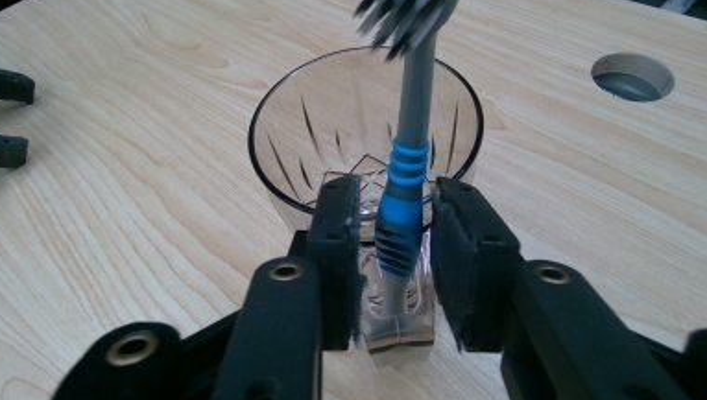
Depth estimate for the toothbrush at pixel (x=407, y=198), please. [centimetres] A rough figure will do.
8
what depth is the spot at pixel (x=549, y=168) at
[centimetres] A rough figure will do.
23
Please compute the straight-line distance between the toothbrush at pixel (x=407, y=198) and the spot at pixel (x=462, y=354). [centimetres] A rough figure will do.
13
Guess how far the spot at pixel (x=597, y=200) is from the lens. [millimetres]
216
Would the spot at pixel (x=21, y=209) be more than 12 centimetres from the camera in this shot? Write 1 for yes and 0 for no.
1
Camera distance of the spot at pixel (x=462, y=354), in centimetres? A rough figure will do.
18
